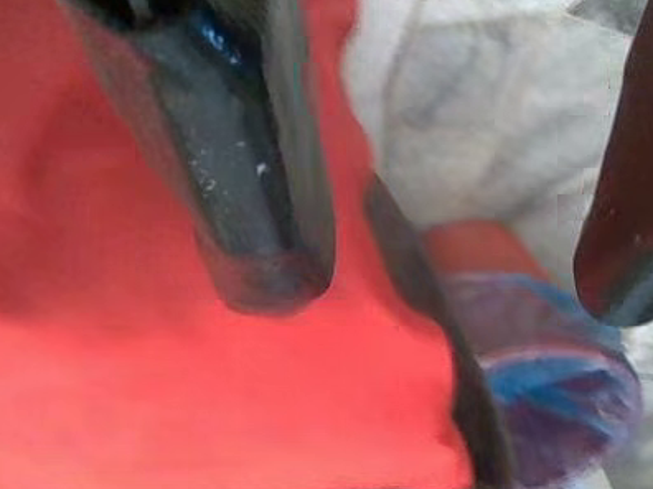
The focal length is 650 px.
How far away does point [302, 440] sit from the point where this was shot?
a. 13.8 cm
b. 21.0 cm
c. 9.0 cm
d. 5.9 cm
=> b
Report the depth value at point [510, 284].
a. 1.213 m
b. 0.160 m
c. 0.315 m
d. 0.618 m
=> d
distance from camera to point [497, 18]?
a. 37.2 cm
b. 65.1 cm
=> b
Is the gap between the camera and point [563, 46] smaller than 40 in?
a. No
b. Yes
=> b
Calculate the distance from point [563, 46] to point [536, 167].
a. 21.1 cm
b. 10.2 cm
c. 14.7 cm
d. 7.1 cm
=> c
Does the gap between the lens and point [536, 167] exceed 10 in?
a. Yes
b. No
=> a
